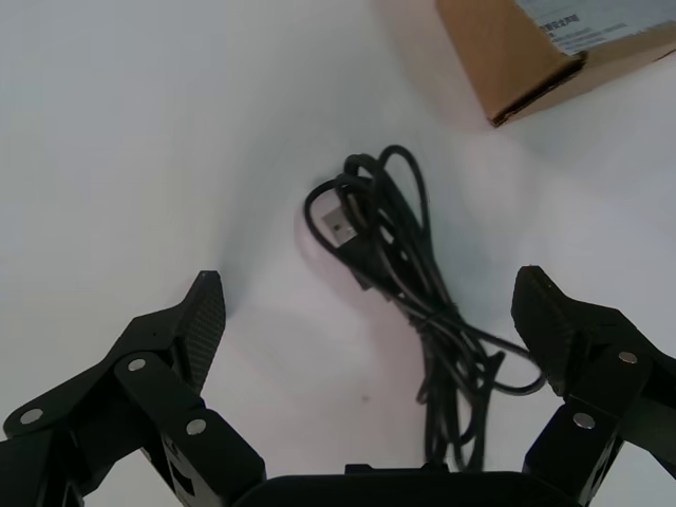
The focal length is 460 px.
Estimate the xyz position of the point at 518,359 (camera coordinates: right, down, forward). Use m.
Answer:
(0.070, 0.041, 0.177)

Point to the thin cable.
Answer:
(385, 243)

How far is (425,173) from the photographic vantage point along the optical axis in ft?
0.59

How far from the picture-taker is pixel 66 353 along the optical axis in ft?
0.45

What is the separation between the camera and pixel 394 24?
0.18 meters

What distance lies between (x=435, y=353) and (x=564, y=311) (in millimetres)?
57

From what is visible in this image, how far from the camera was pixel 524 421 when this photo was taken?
17.6 cm

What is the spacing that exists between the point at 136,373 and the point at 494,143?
0.16 meters

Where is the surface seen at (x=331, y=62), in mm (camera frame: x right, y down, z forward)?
(-3, -71, 173)

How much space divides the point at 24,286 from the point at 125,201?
3.8 centimetres

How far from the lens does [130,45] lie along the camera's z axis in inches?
6.04

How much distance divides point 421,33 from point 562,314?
127 millimetres

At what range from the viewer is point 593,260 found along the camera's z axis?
0.647 ft

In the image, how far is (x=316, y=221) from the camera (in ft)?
0.54

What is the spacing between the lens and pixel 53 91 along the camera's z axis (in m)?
0.14
